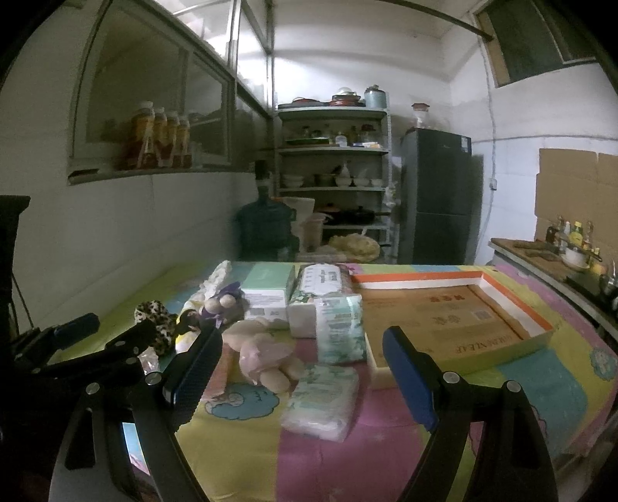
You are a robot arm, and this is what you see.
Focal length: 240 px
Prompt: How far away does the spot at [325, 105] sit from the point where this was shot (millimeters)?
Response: Approx. 1731 millimeters

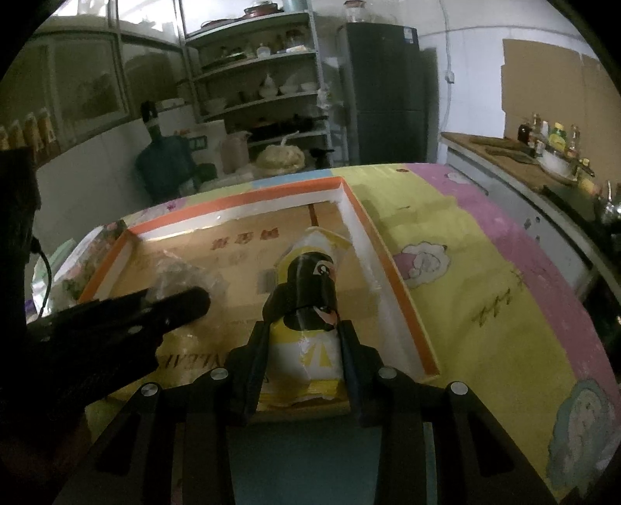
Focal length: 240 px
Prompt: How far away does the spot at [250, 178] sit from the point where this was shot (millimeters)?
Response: Approx. 909 millimeters

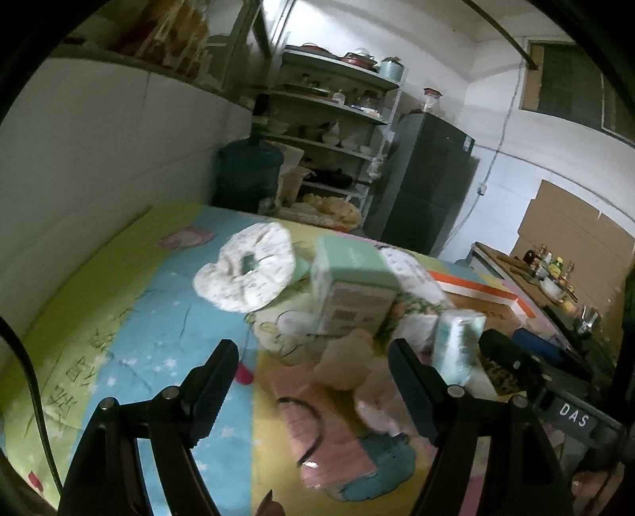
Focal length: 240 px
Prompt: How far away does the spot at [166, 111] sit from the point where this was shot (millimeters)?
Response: Approx. 323 millimeters

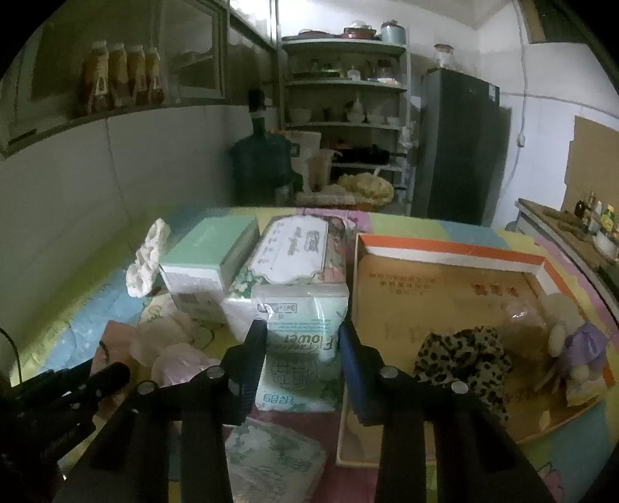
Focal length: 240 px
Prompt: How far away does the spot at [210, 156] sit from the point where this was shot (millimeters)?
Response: Approx. 750 millimeters

